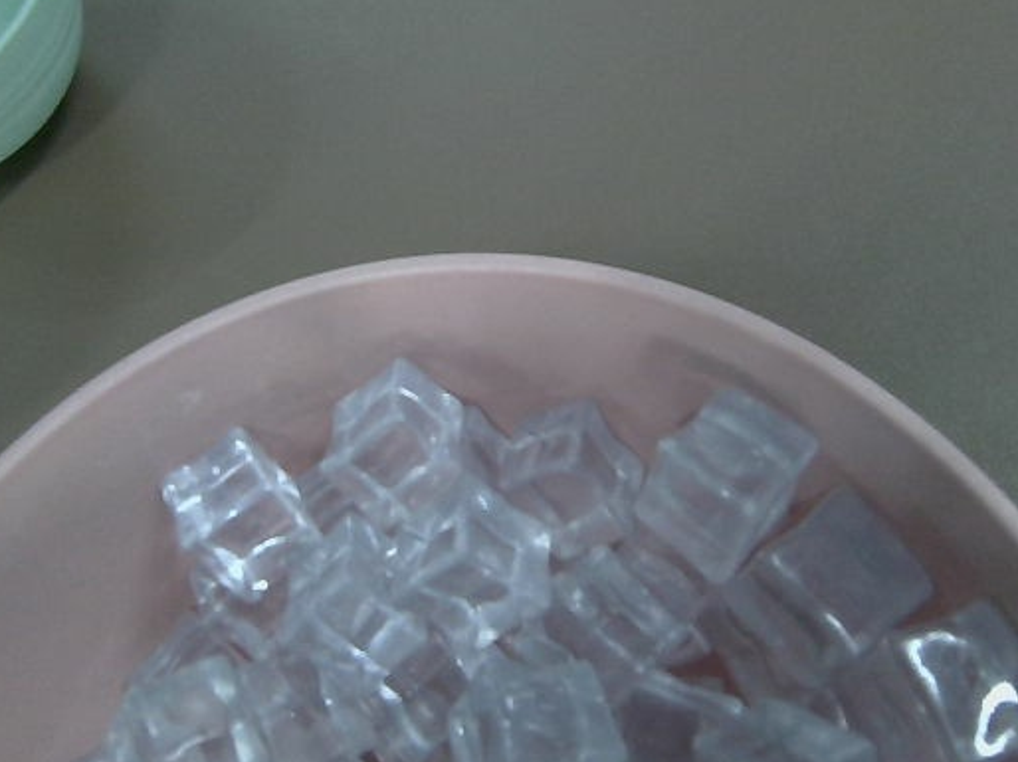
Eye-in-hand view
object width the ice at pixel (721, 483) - 23 mm
